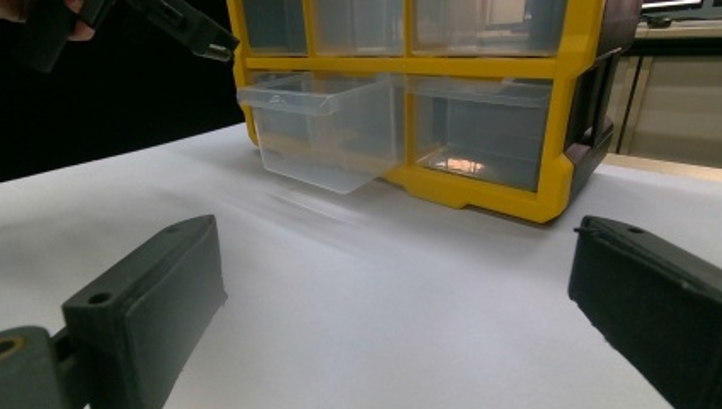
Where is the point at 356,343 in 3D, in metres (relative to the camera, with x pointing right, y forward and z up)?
(-0.002, 0.191, -0.072)

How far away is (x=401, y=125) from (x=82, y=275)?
270mm

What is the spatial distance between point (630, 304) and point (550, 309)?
149mm

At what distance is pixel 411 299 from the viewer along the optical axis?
218 millimetres

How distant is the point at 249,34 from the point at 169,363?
17.65 inches

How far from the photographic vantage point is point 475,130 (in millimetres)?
291

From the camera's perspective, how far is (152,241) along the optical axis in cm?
7.7

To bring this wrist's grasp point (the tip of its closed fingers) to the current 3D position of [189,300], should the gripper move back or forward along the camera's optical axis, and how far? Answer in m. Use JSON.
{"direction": "back", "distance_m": 0.037}

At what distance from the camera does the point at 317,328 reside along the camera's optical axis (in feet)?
0.666

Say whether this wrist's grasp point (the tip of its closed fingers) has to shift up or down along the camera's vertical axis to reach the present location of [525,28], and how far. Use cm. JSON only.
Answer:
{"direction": "up", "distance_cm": 12.0}

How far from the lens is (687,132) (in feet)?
3.174

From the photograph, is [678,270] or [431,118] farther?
[431,118]

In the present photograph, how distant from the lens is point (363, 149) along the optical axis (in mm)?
299

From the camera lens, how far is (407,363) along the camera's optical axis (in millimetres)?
177

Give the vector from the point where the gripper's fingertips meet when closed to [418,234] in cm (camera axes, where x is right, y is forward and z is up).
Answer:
(3.5, 16.8, -1.6)

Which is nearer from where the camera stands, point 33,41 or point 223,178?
point 33,41

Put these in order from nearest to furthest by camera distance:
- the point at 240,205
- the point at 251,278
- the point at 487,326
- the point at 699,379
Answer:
the point at 699,379
the point at 487,326
the point at 251,278
the point at 240,205

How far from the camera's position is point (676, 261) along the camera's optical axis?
0.205 ft

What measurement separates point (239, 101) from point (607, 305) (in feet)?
1.026

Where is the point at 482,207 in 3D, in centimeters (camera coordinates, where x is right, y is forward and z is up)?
(10.3, 31.1, -0.2)

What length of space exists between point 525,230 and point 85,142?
941mm

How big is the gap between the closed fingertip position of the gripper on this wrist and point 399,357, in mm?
98

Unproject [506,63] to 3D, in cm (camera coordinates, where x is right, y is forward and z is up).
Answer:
(9.8, 24.7, 9.4)

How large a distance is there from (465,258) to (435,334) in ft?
0.241

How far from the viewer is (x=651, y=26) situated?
1.021 metres

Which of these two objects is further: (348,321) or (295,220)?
(295,220)

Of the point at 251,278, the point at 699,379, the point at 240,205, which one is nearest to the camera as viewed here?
the point at 699,379
